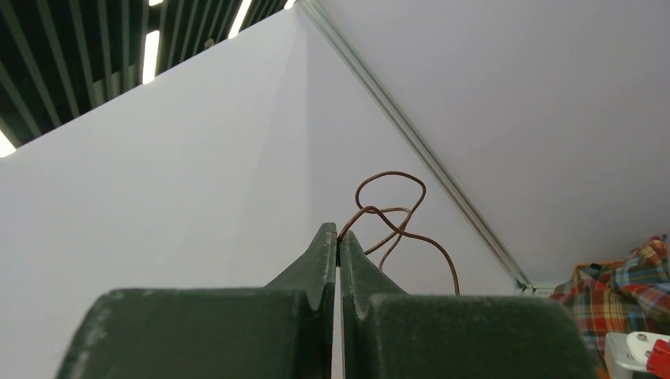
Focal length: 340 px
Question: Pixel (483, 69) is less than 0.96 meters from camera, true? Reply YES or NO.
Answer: YES

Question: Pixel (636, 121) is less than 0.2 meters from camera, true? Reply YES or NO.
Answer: NO

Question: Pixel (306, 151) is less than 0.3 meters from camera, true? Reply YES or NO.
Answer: NO

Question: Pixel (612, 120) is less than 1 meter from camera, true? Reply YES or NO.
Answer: YES

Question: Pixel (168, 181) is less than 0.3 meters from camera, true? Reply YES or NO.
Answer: NO

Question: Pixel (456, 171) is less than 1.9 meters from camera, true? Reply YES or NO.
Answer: YES

